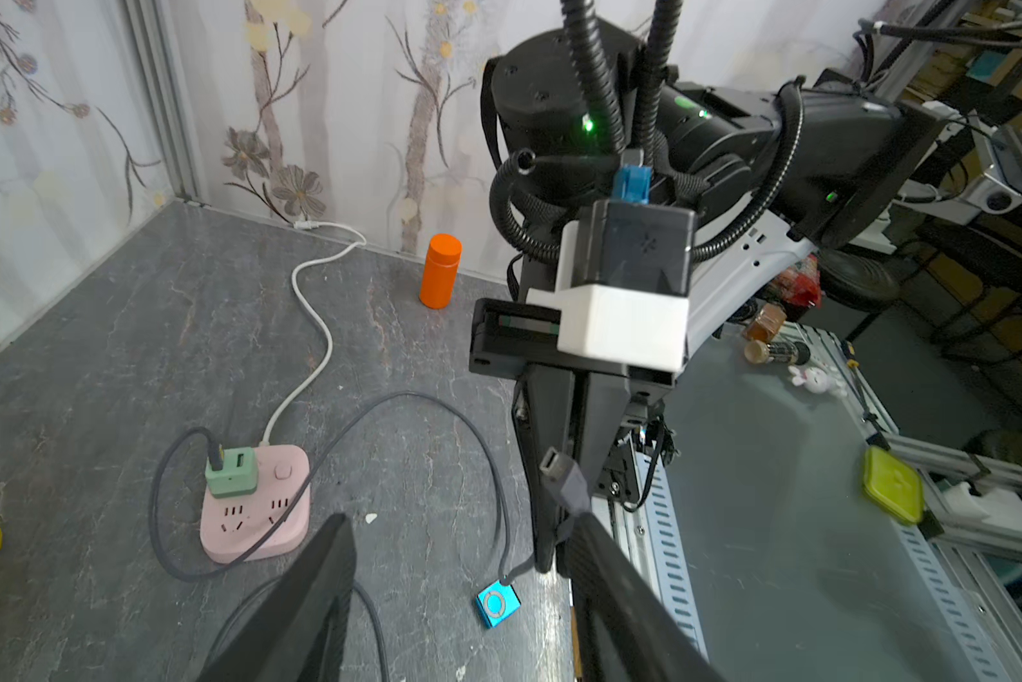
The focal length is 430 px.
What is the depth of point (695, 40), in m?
0.60
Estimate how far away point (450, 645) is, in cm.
41.2
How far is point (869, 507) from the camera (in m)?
0.61
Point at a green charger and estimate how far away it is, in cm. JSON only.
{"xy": [232, 473], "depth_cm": 40.6}
